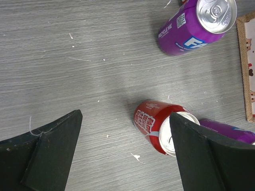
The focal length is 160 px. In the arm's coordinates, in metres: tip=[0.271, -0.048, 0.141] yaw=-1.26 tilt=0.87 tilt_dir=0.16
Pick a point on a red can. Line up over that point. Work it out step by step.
Red can: pixel (149, 118)
Where the gripper would land: (113, 104)
Gap right in the image ~ 0.039 m
Gap up in the image ~ -0.013 m
Image right, in the arm's axes = (cos(yaw), sin(yaw)) = (cos(-1.26), sin(-1.26)) = (0.306, -0.952)
Image up, in the arm's axes = (-sin(yaw), cos(yaw)) = (0.952, 0.306)
Move = gap right * image right + gap up * image up = 0.039 * (0.306, -0.952) + (-0.013) * (0.952, 0.306) = (0.000, -0.041) m
New position = tip + move = (0.271, -0.048) + (0.000, -0.041) = (0.271, -0.089) m
Length of the move = sqrt(0.000**2 + (-0.041)**2) = 0.041 m
Lined up to begin with (within 0.02 m)? 0.041 >= 0.02, so no
